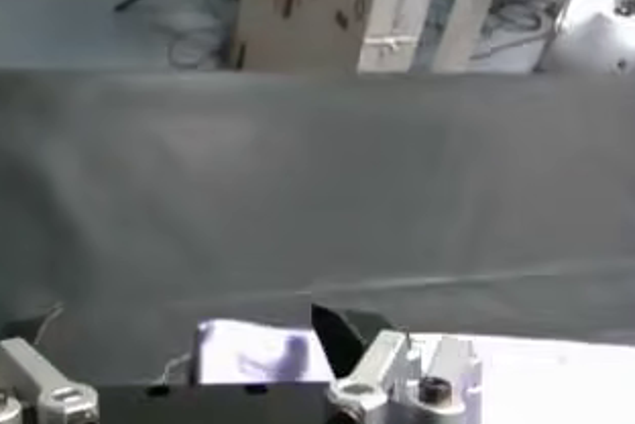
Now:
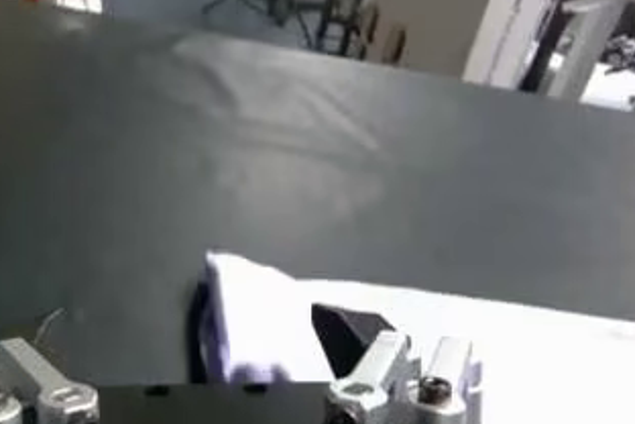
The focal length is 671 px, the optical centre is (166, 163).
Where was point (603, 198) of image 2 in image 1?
out of view
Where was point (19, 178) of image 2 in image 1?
out of view
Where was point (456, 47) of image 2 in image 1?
out of view
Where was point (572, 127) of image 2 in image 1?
[615, 138]
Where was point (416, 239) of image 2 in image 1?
out of view
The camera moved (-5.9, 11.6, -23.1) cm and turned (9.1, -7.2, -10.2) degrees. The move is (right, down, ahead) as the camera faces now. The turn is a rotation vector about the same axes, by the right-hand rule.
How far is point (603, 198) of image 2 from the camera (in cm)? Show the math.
Same point in image 1: out of view, so can't triangulate
Depth ~ 44.4 cm
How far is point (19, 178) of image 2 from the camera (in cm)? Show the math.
Same point in image 1: out of view, so can't triangulate
Depth ~ 35.3 cm
